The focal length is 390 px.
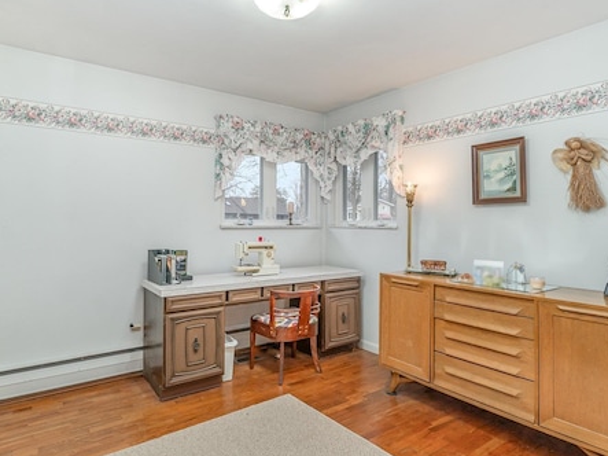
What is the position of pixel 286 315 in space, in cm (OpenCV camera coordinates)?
(-17, 77, 349)

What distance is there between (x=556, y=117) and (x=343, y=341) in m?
2.54

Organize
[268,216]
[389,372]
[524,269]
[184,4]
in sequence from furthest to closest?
[268,216]
[389,372]
[524,269]
[184,4]

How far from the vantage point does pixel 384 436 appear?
8.10 feet

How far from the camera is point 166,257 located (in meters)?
3.00

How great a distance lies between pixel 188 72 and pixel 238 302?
198cm

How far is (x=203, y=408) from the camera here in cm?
274

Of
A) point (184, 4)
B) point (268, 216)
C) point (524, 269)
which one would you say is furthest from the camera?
point (268, 216)

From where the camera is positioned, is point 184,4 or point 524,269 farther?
point 524,269

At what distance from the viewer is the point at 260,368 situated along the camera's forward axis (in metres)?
3.48

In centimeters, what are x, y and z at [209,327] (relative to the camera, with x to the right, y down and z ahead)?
(-74, 77, 301)

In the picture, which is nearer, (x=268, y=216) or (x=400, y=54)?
(x=400, y=54)

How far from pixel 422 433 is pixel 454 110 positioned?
7.93 ft

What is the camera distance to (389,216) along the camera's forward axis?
3.87m

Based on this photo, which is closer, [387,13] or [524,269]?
[387,13]

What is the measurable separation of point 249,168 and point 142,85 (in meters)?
1.26

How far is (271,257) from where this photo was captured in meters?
3.61

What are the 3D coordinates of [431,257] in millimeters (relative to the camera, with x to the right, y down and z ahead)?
(1100, 251, 3457)

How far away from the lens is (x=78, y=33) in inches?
98.3

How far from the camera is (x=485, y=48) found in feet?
9.24

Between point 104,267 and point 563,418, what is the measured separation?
10.6ft

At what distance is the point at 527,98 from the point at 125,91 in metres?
3.13

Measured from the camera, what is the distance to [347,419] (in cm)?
265
